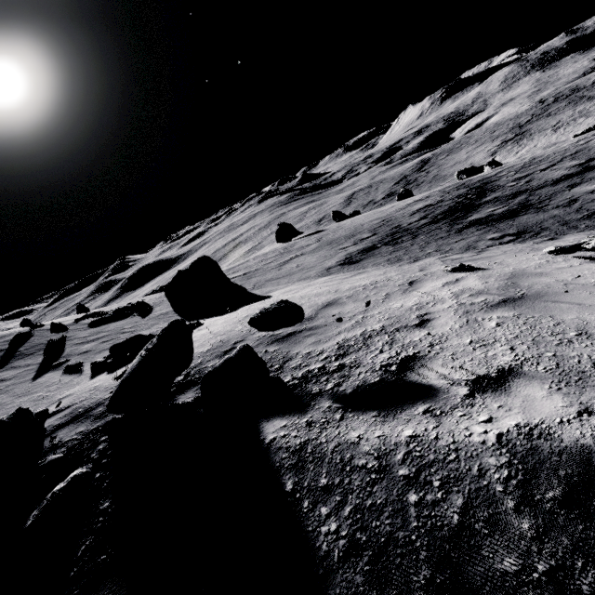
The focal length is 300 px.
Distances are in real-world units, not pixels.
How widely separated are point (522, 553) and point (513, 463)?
0.56 m

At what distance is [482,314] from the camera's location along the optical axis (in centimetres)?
467

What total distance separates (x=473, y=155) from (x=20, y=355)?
237 ft

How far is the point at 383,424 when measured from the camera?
2984mm

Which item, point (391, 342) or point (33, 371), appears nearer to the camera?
point (391, 342)

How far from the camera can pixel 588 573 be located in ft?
5.64

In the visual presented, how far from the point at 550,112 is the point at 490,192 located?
6457cm

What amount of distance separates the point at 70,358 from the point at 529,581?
13129 mm

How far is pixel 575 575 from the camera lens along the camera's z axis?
173 cm

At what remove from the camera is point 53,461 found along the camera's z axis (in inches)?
179

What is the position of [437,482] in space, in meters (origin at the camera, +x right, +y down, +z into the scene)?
(1.11, 1.46, 2.35)

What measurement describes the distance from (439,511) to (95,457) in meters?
4.65

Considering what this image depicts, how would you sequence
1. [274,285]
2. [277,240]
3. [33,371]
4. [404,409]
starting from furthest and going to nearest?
[277,240]
[274,285]
[33,371]
[404,409]

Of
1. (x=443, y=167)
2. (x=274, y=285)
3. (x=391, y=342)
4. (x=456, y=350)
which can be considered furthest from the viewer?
(x=443, y=167)

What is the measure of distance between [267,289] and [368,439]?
11484 mm

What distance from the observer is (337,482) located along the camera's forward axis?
8.78ft

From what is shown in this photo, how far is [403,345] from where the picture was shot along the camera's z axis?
14.8 feet

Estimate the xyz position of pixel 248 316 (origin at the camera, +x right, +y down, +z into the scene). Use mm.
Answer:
(-1460, 570, 8898)

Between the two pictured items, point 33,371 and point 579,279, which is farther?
point 33,371

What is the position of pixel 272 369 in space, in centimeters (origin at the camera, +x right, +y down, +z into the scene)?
(-43, 126, 521)

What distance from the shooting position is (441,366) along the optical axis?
3646mm

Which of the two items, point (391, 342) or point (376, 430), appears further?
point (391, 342)

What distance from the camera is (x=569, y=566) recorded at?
69.5 inches
